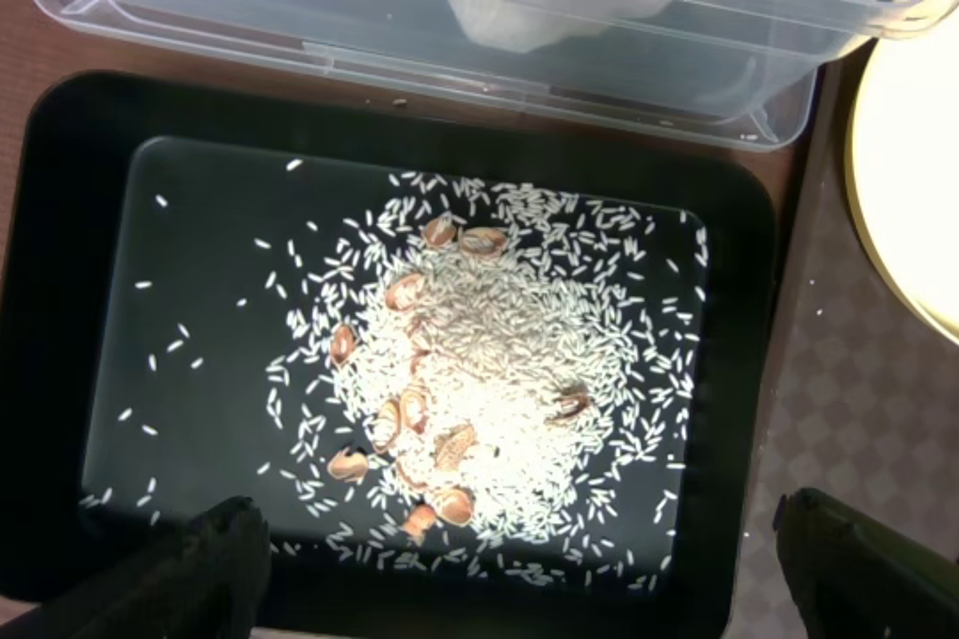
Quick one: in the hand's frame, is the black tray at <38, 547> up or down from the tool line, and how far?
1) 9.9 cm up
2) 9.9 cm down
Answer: 2
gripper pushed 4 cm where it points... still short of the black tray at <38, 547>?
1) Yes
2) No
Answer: 1
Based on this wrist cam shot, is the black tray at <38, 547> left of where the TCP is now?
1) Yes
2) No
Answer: 1
